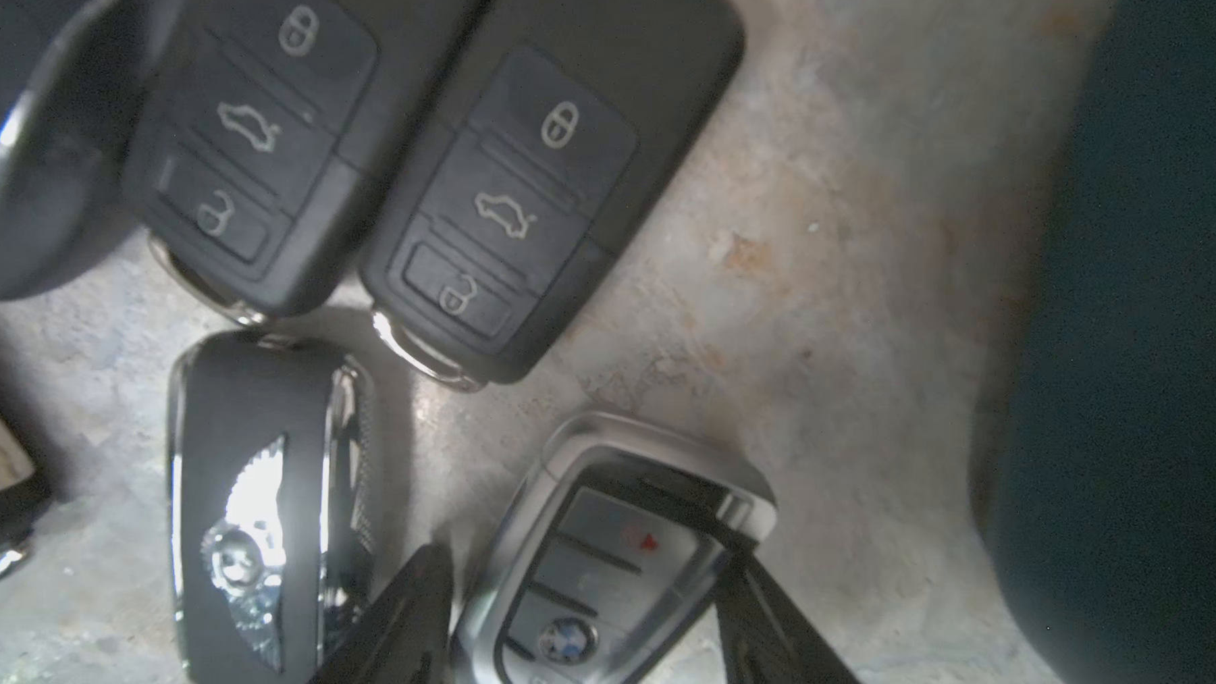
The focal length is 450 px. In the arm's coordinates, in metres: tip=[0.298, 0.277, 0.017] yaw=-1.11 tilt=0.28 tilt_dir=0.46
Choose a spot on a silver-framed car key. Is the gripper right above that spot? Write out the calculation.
Silver-framed car key: at (602, 533)
Spot straight below the gripper: (584, 555)
Offset right in the picture ≈ 0.003 m
Offset up in the picture ≈ 0.012 m
Picture right, in the arm's axes = (cos(yaw), sin(yaw)) = (cos(-1.11), sin(-1.11)) = (0.445, -0.896)
Picture up, in the arm's axes = (-sin(yaw), cos(yaw)) = (0.896, 0.445)
Move = offset right × picture right + offset up × picture up = 0.003 × (0.445, -0.896) + 0.012 × (0.896, 0.445) = (0.012, 0.003) m
Goal = tip + move = (0.298, 0.277) + (0.012, 0.003) = (0.310, 0.280) m
Length of the move = √(0.012² + 0.003²) = 0.012 m
Lined up (within 0.02 m)? 0.012 < 0.02, so yes
